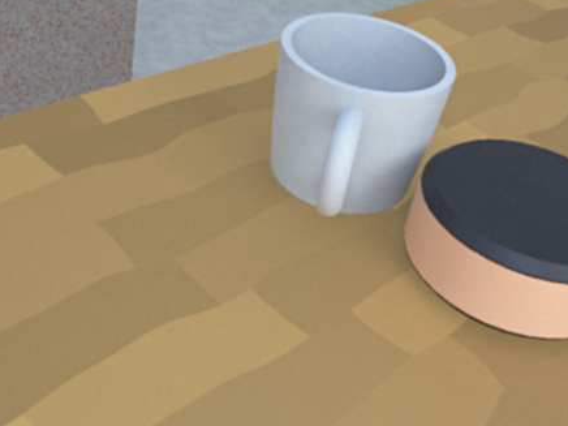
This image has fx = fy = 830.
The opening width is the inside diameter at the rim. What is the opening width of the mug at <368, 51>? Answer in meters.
0.063m

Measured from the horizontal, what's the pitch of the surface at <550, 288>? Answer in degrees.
89°

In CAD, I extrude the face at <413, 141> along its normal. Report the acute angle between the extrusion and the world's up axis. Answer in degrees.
85°

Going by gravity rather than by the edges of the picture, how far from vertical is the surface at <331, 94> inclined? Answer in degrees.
1°

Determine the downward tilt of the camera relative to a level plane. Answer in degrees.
37°

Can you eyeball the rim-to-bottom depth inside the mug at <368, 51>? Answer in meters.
0.056m

